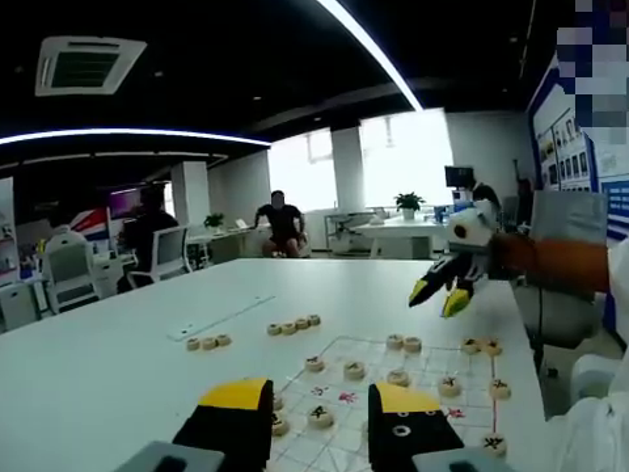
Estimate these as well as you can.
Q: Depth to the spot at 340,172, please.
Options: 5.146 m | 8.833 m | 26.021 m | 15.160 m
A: 5.146 m
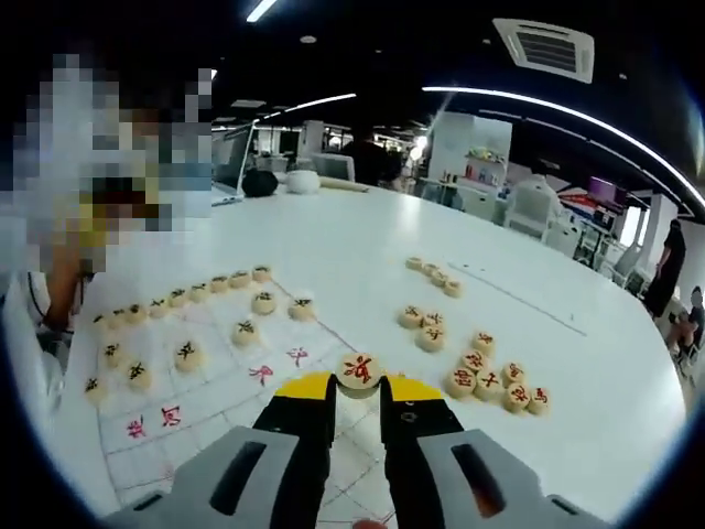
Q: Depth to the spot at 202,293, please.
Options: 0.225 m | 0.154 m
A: 0.225 m
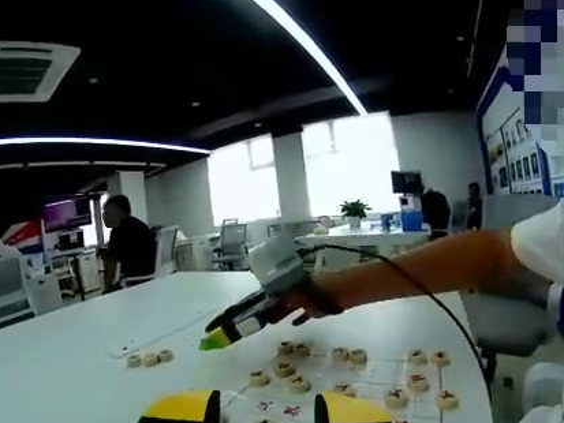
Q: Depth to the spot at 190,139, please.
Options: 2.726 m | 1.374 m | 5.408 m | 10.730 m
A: 5.408 m
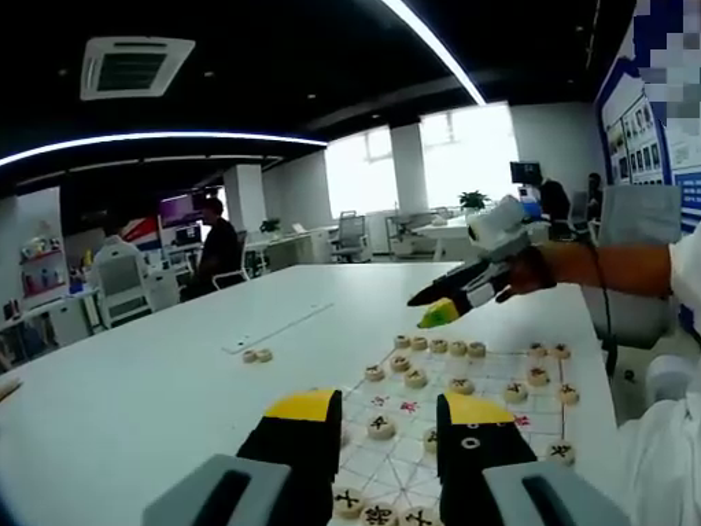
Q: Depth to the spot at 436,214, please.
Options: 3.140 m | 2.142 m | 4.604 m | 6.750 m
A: 4.604 m
